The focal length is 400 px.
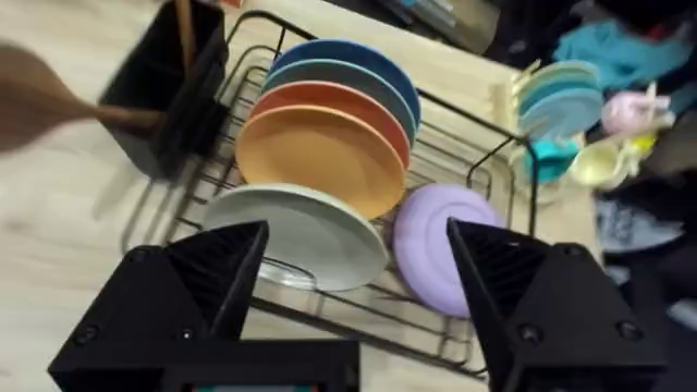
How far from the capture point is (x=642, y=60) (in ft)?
6.078

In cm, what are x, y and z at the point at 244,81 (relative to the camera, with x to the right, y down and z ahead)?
(-14.0, -14.0, 51.2)

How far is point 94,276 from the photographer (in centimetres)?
39.5

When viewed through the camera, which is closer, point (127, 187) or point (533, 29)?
point (127, 187)

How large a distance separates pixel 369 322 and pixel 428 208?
0.514ft

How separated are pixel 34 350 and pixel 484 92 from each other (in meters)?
0.665

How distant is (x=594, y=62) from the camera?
73.84 inches

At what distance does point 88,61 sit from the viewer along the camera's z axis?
457 millimetres

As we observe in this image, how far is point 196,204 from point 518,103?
0.496 m

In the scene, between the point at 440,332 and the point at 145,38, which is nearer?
the point at 145,38

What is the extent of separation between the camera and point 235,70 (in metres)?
0.469

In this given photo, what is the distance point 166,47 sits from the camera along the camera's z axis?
15.56 inches

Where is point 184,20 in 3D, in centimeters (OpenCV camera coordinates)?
(-15.9, -16.1, 37.6)

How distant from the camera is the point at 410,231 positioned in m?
0.486

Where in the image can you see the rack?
[326,311]

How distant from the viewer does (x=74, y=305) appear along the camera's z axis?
38.3cm

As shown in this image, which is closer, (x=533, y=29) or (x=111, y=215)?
(x=111, y=215)

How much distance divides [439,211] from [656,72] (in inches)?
75.82
